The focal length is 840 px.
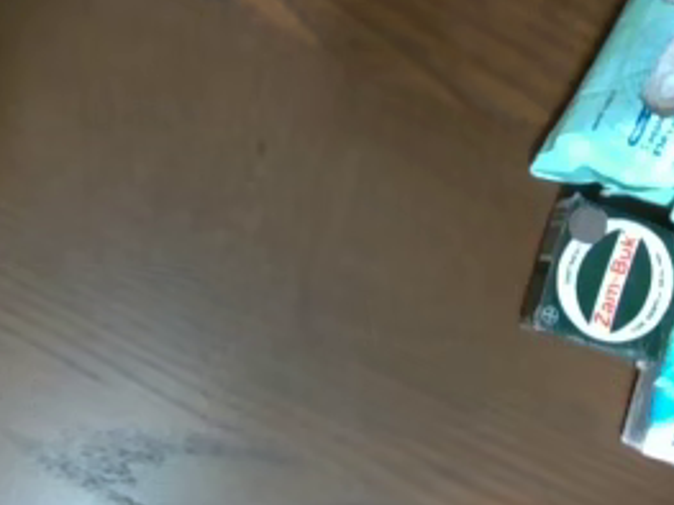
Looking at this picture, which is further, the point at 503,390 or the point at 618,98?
the point at 503,390

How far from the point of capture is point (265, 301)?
15.22 inches

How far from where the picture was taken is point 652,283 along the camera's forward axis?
1.234ft

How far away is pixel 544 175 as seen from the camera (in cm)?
38.7

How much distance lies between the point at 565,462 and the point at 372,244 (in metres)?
0.141

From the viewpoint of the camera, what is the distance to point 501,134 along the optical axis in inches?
15.52

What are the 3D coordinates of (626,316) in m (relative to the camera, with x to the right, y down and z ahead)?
(0.132, 0.029, 0.376)

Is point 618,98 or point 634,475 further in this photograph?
point 634,475

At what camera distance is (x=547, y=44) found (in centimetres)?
39.6

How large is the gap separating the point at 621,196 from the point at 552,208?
0.107 ft

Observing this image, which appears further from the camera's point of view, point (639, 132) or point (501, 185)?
point (501, 185)

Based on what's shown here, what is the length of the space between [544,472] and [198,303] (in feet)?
0.601

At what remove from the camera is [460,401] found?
395mm

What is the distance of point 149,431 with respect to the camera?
38.4 centimetres

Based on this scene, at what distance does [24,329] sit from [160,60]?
0.445 ft

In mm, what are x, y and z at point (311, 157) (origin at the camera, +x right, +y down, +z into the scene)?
(-11, -44, 387)

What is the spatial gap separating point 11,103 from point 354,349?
0.626 feet

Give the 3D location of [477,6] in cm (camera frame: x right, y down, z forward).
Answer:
(6.8, -11.8, 39.3)

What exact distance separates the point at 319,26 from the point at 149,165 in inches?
3.96

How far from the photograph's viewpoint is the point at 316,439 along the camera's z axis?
0.390 meters

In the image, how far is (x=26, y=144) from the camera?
377mm
